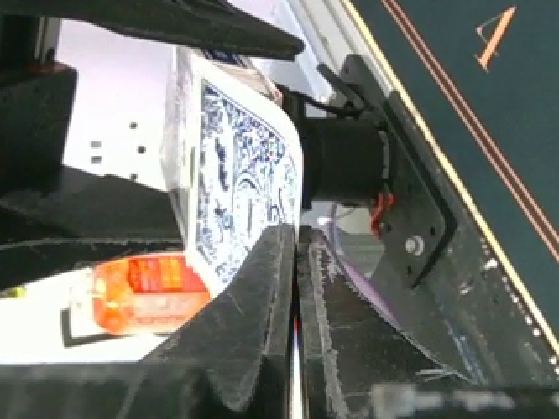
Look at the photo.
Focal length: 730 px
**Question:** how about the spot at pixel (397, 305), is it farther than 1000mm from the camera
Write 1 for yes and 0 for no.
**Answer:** 0

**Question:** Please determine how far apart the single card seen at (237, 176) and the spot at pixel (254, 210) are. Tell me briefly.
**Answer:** Estimated: 12mm.

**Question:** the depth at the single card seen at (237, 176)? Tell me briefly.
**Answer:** Roughly 180mm from the viewpoint.

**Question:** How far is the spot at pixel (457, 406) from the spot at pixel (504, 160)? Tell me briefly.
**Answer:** The distance is about 417mm.

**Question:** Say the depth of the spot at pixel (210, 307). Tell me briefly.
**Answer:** It's about 100mm away.

